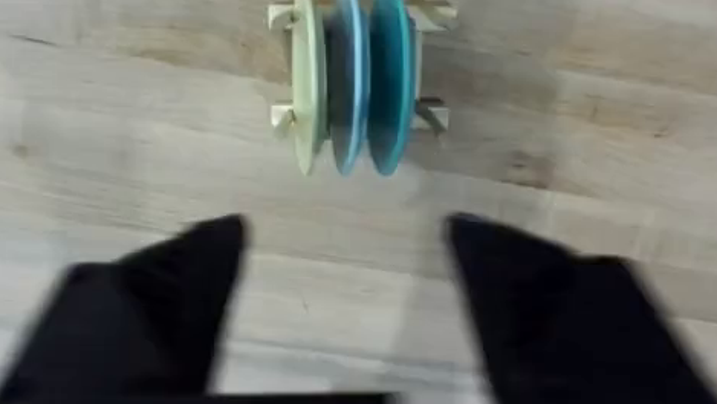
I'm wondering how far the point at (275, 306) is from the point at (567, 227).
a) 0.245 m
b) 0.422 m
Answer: a)
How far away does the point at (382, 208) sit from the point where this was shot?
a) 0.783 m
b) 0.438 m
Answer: b)
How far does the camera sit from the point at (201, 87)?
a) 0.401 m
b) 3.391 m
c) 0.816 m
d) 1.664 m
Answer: a)
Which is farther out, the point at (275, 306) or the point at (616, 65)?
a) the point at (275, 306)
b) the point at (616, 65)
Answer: a)
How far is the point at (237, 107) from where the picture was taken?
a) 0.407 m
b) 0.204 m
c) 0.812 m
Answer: a)
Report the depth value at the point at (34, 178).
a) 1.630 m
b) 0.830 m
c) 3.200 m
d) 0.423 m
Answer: d)
